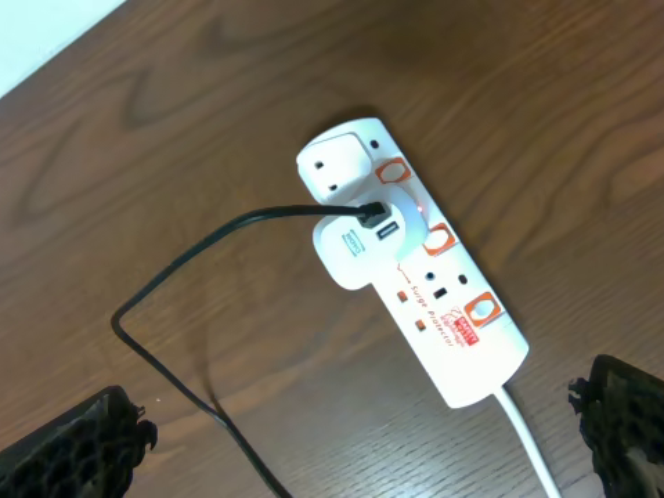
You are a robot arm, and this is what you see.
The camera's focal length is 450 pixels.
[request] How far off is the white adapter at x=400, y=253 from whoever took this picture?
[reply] approximately 27.1cm
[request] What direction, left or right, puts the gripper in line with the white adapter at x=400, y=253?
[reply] right
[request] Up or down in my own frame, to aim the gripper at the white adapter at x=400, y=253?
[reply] down
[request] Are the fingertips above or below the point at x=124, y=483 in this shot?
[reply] above
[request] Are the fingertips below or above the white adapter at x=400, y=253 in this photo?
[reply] below
